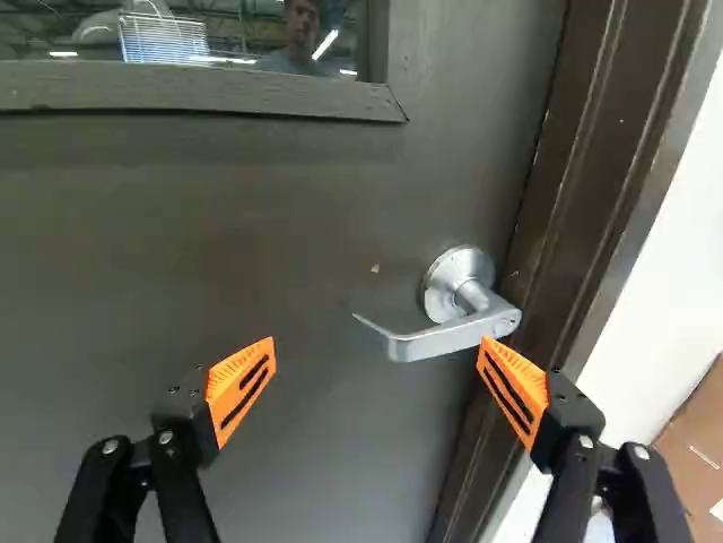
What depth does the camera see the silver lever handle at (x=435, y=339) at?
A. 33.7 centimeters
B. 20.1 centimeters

B

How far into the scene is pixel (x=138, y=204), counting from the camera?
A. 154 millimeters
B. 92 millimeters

A

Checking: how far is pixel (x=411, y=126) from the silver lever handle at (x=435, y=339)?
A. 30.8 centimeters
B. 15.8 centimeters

B

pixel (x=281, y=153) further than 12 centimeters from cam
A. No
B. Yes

B

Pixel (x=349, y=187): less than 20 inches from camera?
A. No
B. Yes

B

